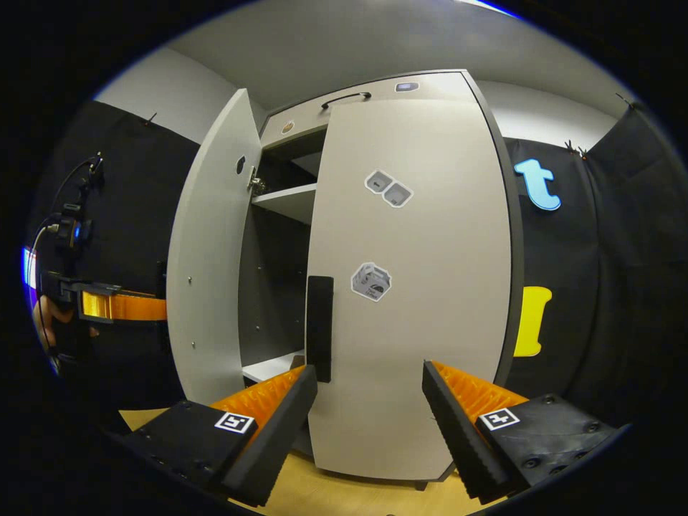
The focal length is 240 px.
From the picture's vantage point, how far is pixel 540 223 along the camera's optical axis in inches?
24.39

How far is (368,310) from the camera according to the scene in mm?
248

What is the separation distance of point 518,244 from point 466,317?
0.377ft

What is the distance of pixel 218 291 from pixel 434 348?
1.351 ft

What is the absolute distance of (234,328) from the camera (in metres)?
0.439

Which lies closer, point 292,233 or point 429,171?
point 429,171

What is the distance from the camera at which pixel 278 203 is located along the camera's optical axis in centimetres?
51.3

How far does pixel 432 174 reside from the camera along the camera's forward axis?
24.4 centimetres

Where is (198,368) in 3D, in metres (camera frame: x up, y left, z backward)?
(-0.243, 0.301, -0.337)

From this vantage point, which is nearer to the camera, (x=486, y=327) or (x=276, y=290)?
(x=486, y=327)

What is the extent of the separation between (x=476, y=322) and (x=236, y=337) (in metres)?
0.465

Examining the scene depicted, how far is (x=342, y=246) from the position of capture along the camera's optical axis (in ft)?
0.876

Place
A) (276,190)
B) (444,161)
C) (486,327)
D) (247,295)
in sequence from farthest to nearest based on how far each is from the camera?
(276,190) → (247,295) → (444,161) → (486,327)

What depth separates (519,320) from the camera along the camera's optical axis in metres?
0.192

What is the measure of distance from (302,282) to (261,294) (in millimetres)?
161

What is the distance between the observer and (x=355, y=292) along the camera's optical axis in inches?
10.04

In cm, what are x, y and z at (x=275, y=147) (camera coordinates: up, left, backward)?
(32.0, 18.1, -50.4)
